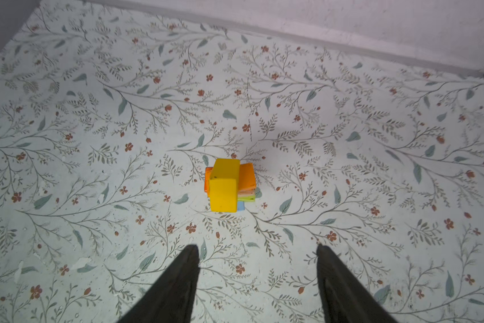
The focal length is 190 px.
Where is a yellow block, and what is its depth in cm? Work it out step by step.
Pixel: (224, 174)
Opposite edges: (208, 184), (238, 186)
Apparent size = sqrt((238 - 208)^2 + (186 - 184)^2) = 30 px
True size: about 3.0 cm
Depth = focal length * true size / apparent size = 190 * 3.0 / 30 = 19.0 cm
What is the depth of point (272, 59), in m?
0.443
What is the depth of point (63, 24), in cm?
47.7
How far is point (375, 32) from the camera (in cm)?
44.8
